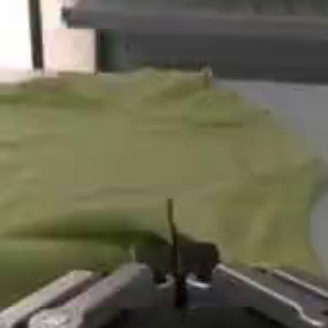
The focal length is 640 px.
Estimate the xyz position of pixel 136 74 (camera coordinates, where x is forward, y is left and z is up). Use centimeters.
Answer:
(62.3, 2.8, 8.8)

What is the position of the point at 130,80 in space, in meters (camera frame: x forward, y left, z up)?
(0.612, 0.033, 0.081)

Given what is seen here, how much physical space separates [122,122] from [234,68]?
1.038 meters

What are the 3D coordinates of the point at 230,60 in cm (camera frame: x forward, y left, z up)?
(152.4, -15.9, 24.9)

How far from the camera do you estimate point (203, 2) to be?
120.9cm

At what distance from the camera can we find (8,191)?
0.424 m

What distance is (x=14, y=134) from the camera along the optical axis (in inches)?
20.05

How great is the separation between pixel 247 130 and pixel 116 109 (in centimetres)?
11.9

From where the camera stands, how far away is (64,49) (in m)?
1.813

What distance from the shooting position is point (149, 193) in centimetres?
42.0

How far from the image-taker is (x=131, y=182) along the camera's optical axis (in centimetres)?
43.5

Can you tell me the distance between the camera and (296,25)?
3.625 feet

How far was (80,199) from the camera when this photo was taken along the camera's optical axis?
1.364 ft

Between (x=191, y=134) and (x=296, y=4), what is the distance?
0.773m

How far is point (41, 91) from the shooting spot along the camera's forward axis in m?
0.582
